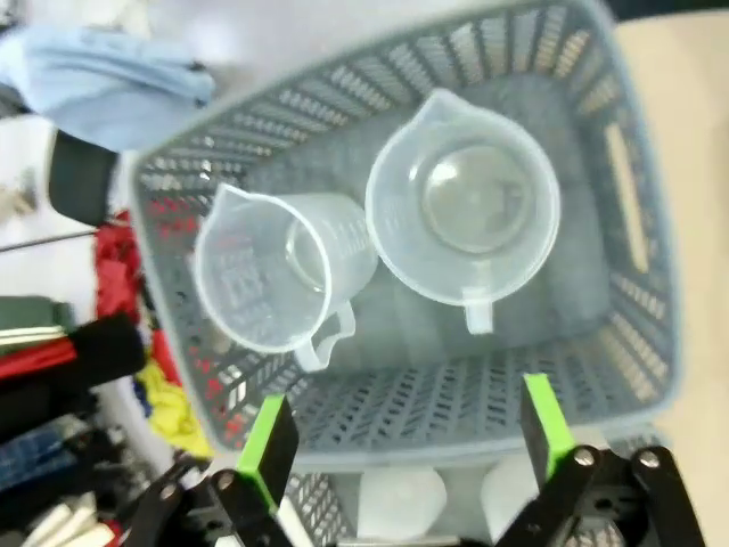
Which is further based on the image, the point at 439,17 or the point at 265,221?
the point at 265,221

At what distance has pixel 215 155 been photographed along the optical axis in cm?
28.5

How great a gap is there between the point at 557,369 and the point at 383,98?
22.1cm

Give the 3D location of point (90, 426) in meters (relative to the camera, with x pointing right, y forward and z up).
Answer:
(-1.724, 2.044, -0.910)

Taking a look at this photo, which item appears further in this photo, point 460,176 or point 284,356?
point 284,356

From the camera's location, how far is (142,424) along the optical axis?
1856 mm

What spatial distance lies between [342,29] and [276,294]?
120.0cm

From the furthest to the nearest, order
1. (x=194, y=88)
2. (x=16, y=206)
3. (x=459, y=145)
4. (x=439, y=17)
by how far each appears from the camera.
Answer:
(x=16, y=206) > (x=194, y=88) > (x=459, y=145) > (x=439, y=17)

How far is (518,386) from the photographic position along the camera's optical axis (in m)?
0.25

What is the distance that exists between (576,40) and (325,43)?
1.23m

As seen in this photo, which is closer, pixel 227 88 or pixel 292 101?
pixel 292 101

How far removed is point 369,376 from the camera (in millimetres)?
342

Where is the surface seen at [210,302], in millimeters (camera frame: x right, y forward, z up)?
(-102, 253, -15)

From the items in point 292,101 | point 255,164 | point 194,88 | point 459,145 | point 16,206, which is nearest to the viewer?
point 292,101

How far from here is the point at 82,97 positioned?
2.732ft

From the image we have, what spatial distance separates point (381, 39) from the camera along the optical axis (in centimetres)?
18.2

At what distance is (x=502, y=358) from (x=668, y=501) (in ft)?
0.78

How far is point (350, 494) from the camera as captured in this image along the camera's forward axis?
39.6cm

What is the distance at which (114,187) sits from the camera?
1146 millimetres

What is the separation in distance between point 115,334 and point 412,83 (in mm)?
1299

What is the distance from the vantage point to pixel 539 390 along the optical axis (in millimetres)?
120

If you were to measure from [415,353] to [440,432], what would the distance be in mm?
110

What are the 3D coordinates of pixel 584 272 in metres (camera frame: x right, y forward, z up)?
(0.162, 0.282, 0.005)
